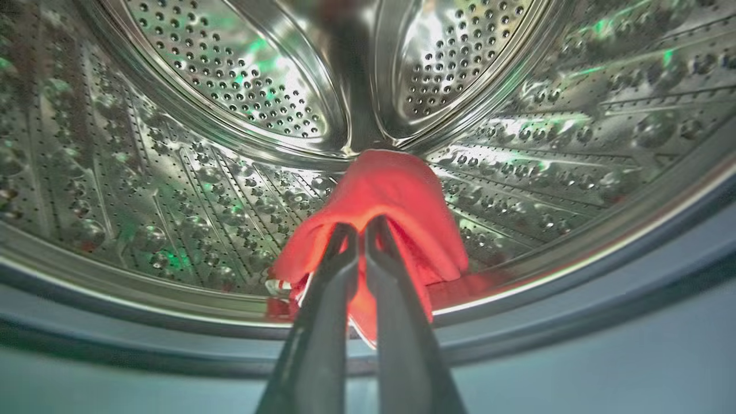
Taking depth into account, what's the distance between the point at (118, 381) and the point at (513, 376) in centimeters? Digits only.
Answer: 20.2
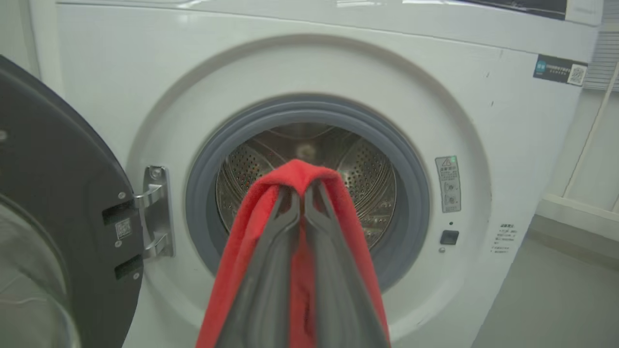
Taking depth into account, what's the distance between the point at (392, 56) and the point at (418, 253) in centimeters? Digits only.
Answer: 27.8
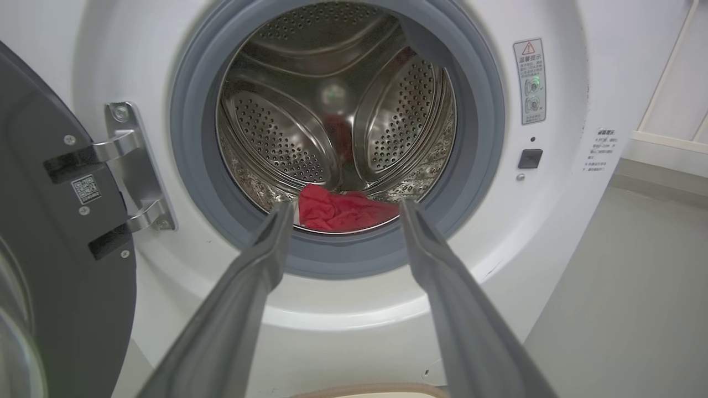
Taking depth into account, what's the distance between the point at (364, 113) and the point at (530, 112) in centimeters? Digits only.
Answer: 42.0
